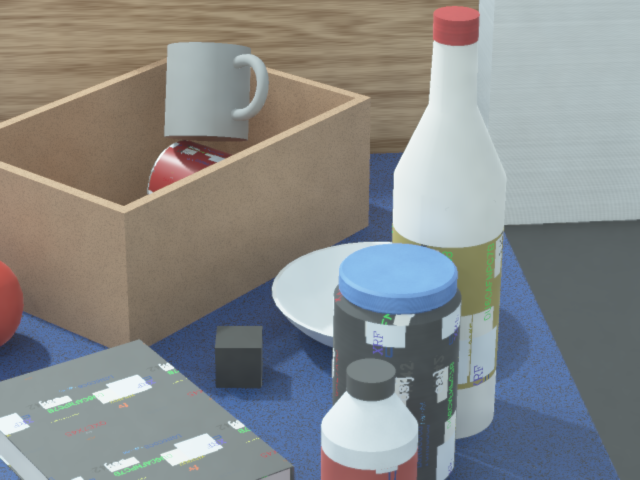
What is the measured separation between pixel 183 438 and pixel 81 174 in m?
0.40

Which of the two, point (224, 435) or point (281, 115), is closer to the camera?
point (224, 435)

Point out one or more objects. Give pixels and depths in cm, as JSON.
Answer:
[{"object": "bottle", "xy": [369, 428], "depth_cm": 111.7}, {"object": "cube", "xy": [239, 357], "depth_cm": 134.8}]

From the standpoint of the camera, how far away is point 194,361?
1.39m

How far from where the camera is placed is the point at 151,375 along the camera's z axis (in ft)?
4.35

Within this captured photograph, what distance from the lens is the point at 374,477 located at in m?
1.12

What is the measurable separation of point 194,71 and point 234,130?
59mm

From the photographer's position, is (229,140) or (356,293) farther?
(229,140)

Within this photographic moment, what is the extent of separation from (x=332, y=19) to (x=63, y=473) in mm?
648

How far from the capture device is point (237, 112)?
5.014ft

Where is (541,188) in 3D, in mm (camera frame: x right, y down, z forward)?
(399, -93, 3325)

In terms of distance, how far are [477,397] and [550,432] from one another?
0.06m

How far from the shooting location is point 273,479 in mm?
1216

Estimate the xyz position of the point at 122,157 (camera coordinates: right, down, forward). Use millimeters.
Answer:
(-174, -73, 1622)

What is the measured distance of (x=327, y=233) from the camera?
1566 mm

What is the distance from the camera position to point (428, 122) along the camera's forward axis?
1.22m

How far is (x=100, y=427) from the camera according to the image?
1.26 m

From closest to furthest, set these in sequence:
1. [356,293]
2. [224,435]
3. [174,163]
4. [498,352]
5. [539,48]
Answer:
[356,293], [224,435], [498,352], [174,163], [539,48]
